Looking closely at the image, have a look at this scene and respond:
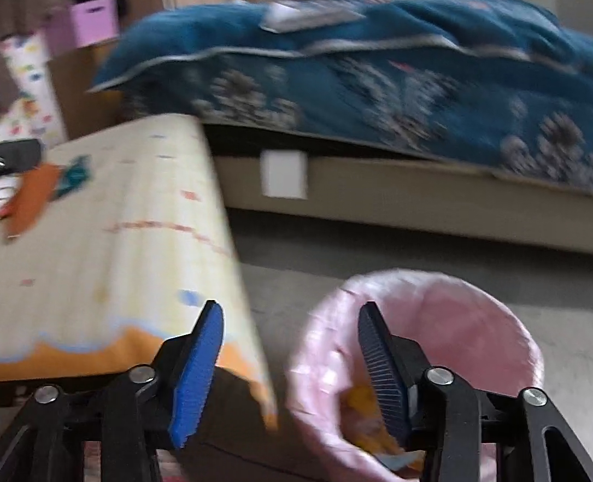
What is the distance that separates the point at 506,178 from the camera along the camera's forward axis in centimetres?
54.2

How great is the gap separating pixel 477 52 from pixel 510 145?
167mm

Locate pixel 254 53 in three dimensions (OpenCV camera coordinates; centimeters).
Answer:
(-6.6, -30.3, 48.4)

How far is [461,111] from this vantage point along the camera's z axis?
0.468m

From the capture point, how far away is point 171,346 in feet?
0.293

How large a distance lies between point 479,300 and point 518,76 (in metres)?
0.350

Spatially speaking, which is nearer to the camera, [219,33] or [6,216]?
[6,216]

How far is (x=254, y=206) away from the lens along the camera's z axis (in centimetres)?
76.4

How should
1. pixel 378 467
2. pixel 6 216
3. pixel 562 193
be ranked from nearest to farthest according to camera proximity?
pixel 378 467 → pixel 6 216 → pixel 562 193

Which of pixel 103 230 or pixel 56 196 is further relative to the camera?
pixel 56 196

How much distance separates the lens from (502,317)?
337mm

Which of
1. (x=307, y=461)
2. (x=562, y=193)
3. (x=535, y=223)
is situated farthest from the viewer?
(x=535, y=223)

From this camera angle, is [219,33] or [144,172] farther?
[219,33]

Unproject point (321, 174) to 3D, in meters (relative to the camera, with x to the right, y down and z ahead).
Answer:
(0.049, -0.132, 0.658)

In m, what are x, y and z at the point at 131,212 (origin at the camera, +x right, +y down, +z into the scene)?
(-0.151, -0.025, 0.282)

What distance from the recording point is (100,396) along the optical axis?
70 mm

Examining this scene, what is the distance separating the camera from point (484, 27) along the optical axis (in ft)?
1.239

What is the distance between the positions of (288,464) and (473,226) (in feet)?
1.874

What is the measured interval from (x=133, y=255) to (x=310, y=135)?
43.8cm

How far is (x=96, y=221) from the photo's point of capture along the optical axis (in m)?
0.275

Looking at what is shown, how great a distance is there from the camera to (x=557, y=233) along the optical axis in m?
0.571

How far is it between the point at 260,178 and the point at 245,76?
8.89 inches

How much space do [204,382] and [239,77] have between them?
1.887 ft
